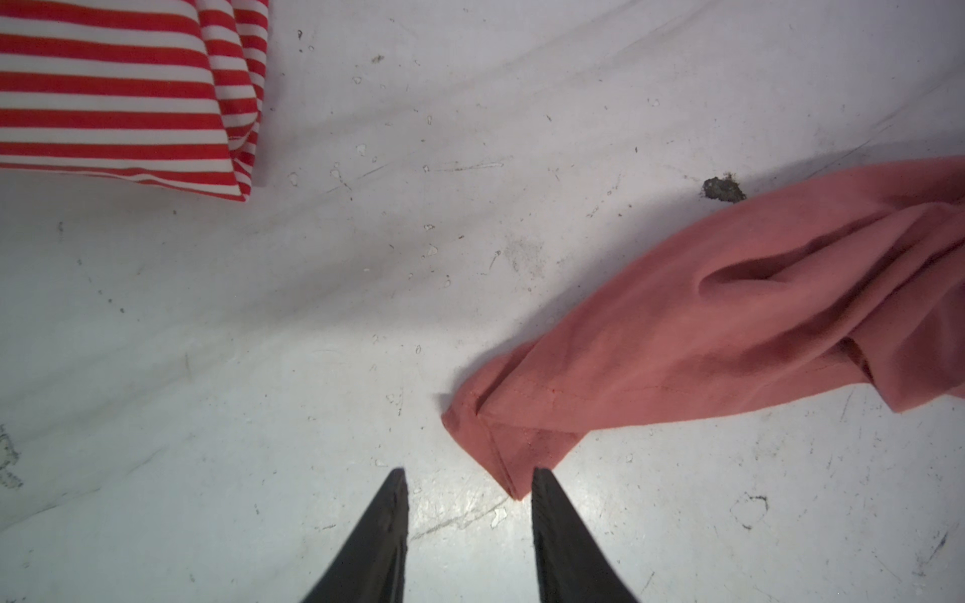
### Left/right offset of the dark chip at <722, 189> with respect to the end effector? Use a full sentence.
The TCP must translate sideways to align with the dark chip at <722, 189>, by 14.0 centimetres right.

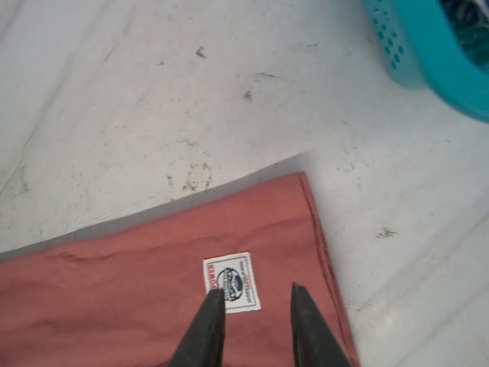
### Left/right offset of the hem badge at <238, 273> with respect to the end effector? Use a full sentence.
The TCP must translate sideways to align with the hem badge at <238, 273>, by 1.2 centimetres left.

